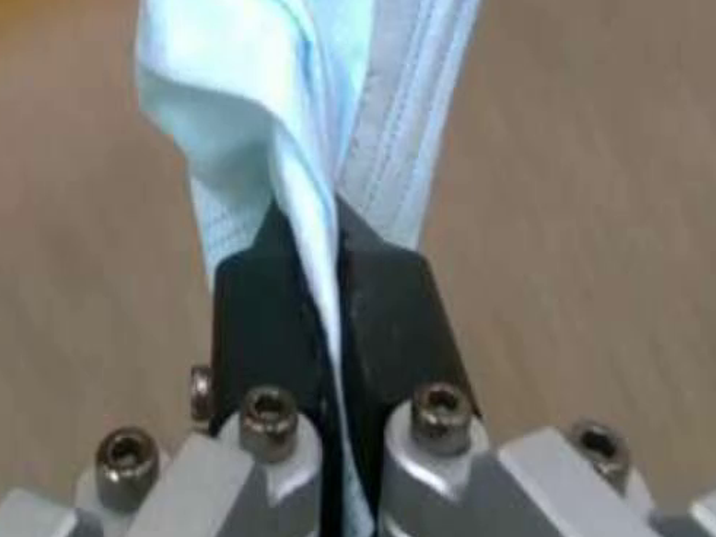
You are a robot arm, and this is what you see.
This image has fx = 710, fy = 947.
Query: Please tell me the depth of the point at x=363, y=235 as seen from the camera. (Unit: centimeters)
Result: Approximately 12.7 cm.
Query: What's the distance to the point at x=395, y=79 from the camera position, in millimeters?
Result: Approximately 139 mm.
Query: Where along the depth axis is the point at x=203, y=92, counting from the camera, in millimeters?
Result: Approximately 127 mm.
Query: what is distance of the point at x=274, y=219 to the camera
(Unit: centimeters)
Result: Approximately 12.9 cm.
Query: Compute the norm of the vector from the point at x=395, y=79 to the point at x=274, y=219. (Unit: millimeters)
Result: Approximately 32 mm.
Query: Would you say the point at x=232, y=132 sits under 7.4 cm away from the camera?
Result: No.
